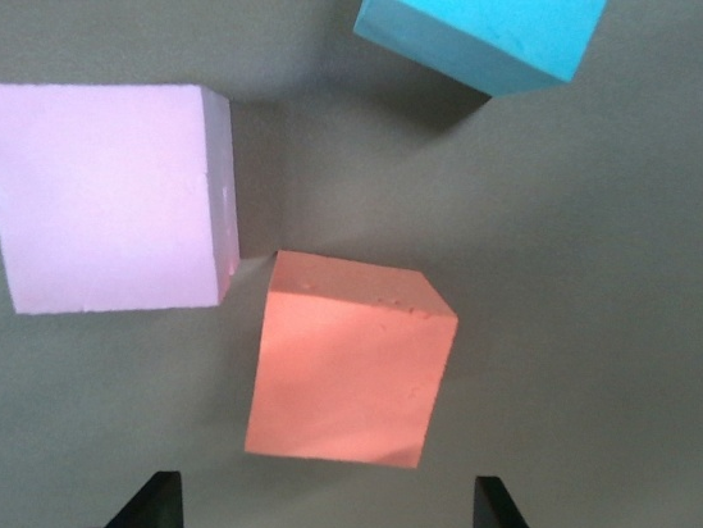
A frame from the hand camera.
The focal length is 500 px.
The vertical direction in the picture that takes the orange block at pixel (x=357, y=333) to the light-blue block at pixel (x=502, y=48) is up.
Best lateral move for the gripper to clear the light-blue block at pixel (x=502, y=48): left.
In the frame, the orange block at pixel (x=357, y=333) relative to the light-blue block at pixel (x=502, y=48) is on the left.
